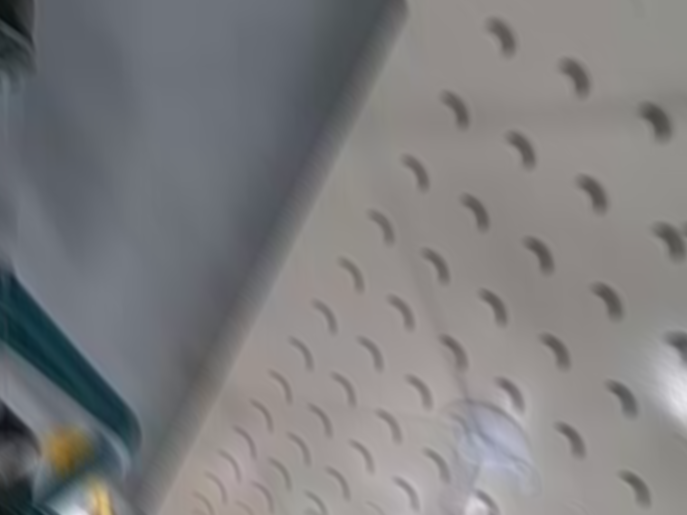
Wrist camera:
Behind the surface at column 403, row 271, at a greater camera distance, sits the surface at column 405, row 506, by 44 millimetres.
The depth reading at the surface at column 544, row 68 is 189 millimetres.
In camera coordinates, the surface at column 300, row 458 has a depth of 306 millimetres.
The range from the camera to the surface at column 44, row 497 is 205 millimetres.
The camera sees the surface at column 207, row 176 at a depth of 312 millimetres.
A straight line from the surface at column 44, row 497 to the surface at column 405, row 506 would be 179 millimetres long.
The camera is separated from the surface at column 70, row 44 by 328 millimetres.
